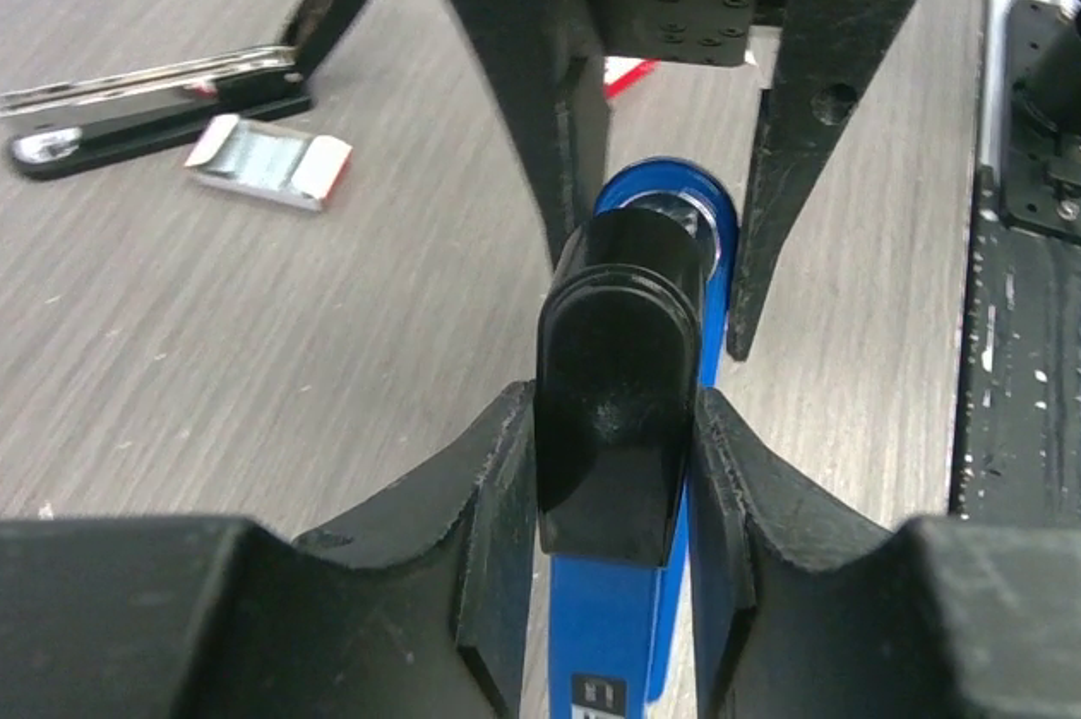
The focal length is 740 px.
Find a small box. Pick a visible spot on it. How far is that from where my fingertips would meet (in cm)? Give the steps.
Where the fingertips would meet: at (607, 401), depth ≈ 14.9 cm
Small box: at (254, 158), depth ≈ 38.7 cm
Forward = object depth - fingertip depth = 38.7 - 14.9 = 23.8 cm
Right of the fingertips ≈ -18.9 cm
Down from the fingertips ≈ -9.9 cm
Straight-line distance = √(forward² + right² + down²) = √(23.8² + (-18.9)² + (-9.9)²) = 32.0 cm
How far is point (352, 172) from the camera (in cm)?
40.2
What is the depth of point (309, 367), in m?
0.347
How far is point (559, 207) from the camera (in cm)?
17.5
